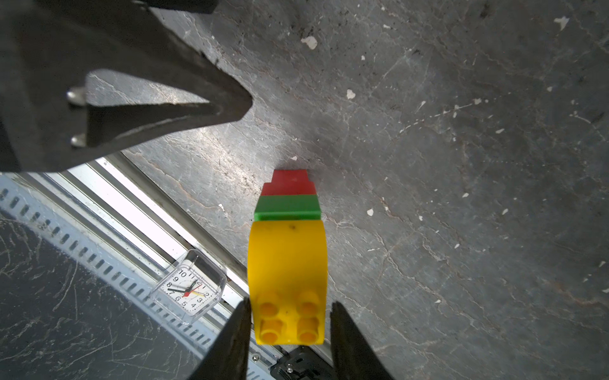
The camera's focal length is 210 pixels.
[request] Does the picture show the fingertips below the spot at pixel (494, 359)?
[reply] No.
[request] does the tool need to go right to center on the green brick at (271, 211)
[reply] No
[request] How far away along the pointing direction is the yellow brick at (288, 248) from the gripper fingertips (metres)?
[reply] About 0.011 metres along the axis.
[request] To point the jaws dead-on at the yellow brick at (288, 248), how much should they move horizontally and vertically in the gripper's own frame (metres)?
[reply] The gripper should go 0.003 metres to the left and 0.025 metres up.
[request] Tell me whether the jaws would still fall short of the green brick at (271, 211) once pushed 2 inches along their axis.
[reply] No
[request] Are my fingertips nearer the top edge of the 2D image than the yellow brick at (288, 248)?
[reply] No.
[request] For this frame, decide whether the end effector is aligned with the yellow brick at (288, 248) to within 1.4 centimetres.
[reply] No
